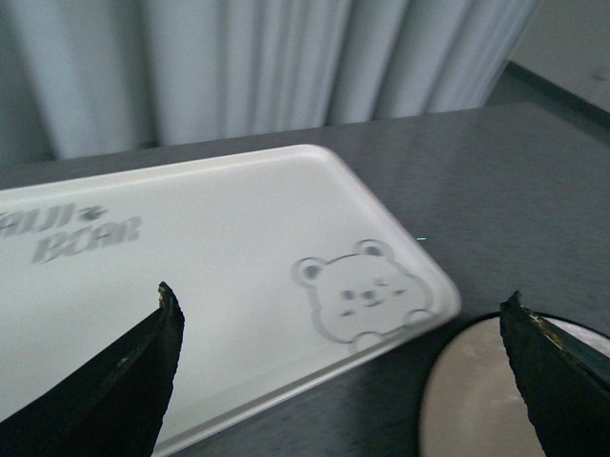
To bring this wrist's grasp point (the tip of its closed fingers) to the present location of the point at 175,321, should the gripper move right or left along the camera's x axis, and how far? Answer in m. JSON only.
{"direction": "left", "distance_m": 0.040}

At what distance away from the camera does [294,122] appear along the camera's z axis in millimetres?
515

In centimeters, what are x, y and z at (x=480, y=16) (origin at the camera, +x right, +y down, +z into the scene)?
(24.4, -30.2, 52.1)

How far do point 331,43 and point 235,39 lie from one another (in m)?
0.12

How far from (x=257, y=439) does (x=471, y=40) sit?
581 millimetres

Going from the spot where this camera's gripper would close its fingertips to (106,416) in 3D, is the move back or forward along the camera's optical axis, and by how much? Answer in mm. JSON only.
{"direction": "back", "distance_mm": 35}

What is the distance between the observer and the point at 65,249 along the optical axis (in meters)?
0.32

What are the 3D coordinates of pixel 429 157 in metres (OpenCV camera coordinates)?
(0.174, -0.107, 0.529)

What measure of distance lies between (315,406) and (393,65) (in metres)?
0.48

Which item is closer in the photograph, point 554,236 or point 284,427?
point 284,427

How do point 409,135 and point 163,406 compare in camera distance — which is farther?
point 409,135

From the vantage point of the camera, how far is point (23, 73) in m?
0.35

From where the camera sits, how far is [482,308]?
13.41 inches

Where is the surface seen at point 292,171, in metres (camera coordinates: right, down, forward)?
(-0.015, -0.076, 0.462)

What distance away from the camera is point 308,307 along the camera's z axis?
1.035 ft

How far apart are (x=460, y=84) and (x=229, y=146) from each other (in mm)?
394

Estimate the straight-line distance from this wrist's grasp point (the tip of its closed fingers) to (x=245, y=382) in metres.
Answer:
0.18

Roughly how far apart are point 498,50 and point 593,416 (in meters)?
0.67

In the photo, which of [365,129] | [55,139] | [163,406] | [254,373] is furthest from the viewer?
[365,129]

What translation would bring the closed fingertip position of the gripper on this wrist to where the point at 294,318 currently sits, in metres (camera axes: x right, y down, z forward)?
(-0.017, 0.046, 0.203)

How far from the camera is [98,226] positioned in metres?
0.34

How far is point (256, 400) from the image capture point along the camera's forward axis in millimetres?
251

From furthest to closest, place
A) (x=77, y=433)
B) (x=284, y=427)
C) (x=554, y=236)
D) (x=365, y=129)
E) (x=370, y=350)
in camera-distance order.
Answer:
(x=365, y=129) > (x=554, y=236) > (x=370, y=350) > (x=284, y=427) > (x=77, y=433)

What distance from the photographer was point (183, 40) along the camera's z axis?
0.37 meters

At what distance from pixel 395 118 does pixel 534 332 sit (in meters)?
0.56

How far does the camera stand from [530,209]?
0.47 m

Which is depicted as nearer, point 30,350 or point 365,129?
point 30,350
